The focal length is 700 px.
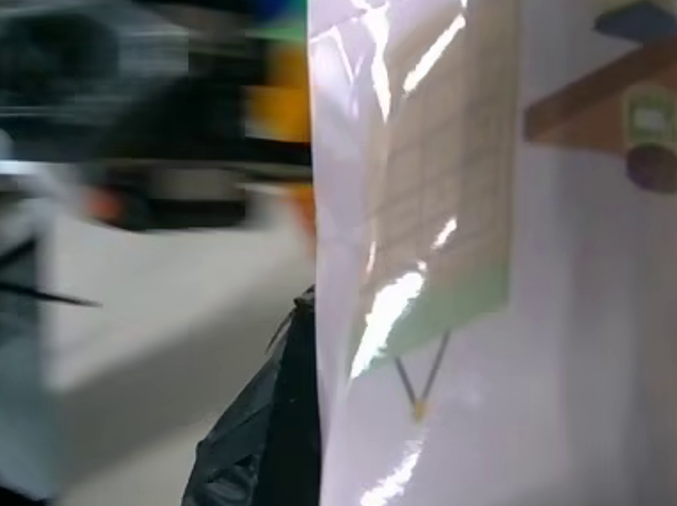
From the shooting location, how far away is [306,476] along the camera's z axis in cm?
6.4

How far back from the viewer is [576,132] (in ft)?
0.169

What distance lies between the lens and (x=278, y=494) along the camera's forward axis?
6.2 centimetres

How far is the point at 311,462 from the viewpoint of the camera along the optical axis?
0.065 metres

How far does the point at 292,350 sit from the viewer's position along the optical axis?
0.075m
